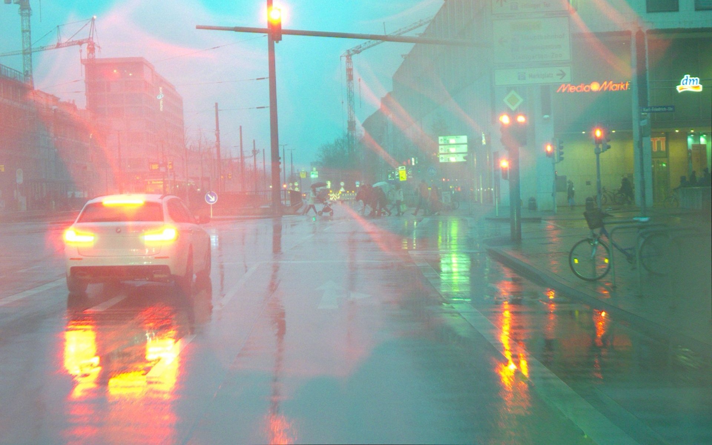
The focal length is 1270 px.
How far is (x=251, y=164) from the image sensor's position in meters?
62.3

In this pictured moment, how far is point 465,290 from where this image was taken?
79.2m

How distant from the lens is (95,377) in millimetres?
18217

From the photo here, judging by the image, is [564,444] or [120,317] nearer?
[120,317]

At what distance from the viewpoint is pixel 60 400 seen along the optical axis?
18.0 m

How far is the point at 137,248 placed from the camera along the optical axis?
18.3 metres

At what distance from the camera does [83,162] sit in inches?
715

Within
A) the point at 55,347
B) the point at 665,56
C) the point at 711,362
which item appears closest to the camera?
the point at 711,362

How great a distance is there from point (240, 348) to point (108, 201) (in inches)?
114

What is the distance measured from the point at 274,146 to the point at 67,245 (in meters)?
44.0

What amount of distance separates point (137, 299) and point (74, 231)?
4.33 feet

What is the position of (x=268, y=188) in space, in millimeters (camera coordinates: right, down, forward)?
(-4178, -1446, 62167)

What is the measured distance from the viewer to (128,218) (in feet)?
60.2

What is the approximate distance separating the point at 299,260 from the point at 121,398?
44.2 meters

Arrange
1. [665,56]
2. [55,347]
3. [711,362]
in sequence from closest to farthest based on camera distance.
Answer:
[711,362] → [55,347] → [665,56]

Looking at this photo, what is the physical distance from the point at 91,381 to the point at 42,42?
17.0 m

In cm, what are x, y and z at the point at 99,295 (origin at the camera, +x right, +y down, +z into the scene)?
(-365, 110, 1826)

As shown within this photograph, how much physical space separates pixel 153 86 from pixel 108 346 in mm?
3787

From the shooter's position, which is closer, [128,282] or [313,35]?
[128,282]

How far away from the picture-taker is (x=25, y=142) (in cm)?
3319

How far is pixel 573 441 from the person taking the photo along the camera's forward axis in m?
32.9

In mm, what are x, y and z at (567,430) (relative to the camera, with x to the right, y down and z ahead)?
(5535, 5469, 32945)

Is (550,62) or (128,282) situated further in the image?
(550,62)
